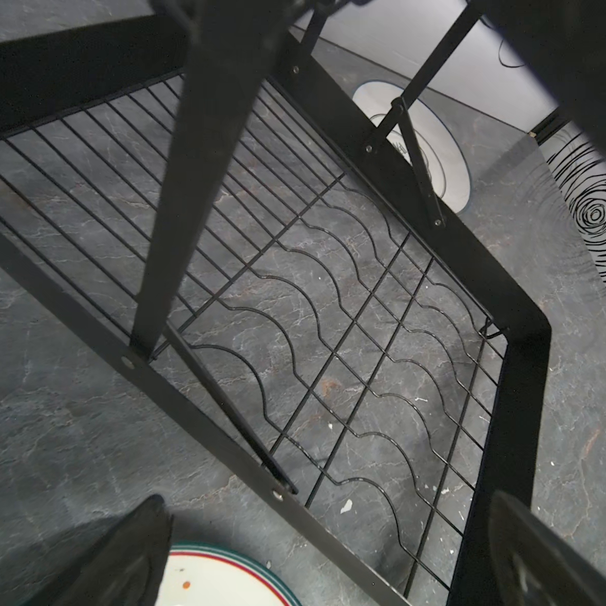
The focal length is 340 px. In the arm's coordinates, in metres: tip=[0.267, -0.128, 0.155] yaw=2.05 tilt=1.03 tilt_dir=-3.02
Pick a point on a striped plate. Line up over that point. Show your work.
Striped plate: at (216, 583)
Where the gripper would land: (210, 500)
Error right in the image ~ 0.004 m
Error up in the image ~ -0.037 m
Image right, in the arm's axes = (cos(yaw), sin(yaw)) = (cos(2.05), sin(2.05)) = (-0.461, 0.887)
Image up, in the arm's axes = (-sin(yaw), cos(yaw)) = (-0.887, -0.461)
Move = error right * image right + error up * image up = 0.004 * (-0.461, 0.887) + (-0.037) * (-0.887, -0.461) = (0.031, 0.021) m
Goal = tip + move = (0.267, -0.128) + (0.031, 0.021) = (0.298, -0.107) m
Length of the move = sqrt(0.031**2 + 0.021**2) = 0.037 m
Lined up to begin with (within 0.02 m)? 0.037 >= 0.02, so no
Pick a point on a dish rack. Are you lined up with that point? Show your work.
Dish rack: at (178, 185)
Where the gripper would land: (210, 500)
Error right in the image ~ -0.055 m
Error up in the image ~ 0.058 m
Image right, in the arm's axes = (cos(yaw), sin(yaw)) = (cos(2.05), sin(2.05)) = (-0.461, 0.887)
Image up, in the arm's axes = (-sin(yaw), cos(yaw)) = (-0.887, -0.461)
Move = error right * image right + error up * image up = -0.055 * (-0.461, 0.887) + 0.058 * (-0.887, -0.461) = (-0.026, -0.076) m
Goal = tip + move = (0.267, -0.128) + (-0.026, -0.076) = (0.241, -0.204) m
Length of the move = sqrt((-0.026)**2 + (-0.076)**2) = 0.080 m
Lined up (within 0.02 m)? 0.080 >= 0.02, so no
